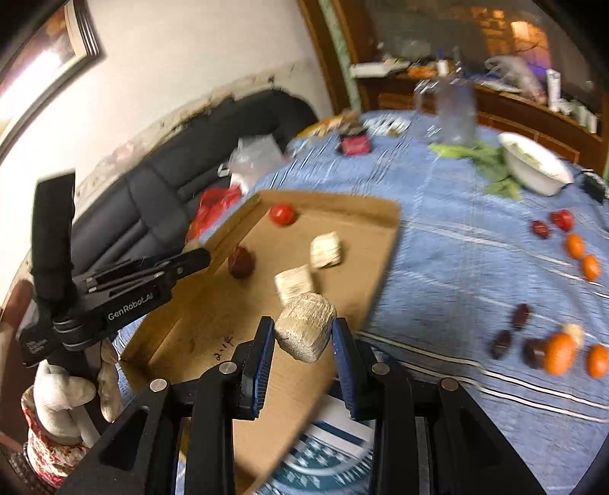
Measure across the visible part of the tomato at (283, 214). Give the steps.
Actual span ~ 3.5 cm
Opposite edges: (269, 214), (295, 214)
Apparent span = 295 - 269 = 26 px
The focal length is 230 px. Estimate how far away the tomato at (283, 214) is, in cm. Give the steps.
Depth = focal length * actual span / apparent span = 230 * 3.5 / 26 = 31.0 cm
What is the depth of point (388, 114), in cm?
50.7
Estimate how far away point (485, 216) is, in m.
0.220
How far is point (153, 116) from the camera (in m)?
0.855
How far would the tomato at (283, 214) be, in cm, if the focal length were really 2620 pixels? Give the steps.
Depth = focal length * actual span / apparent span = 2620 * 3.5 / 26 = 352.7 cm
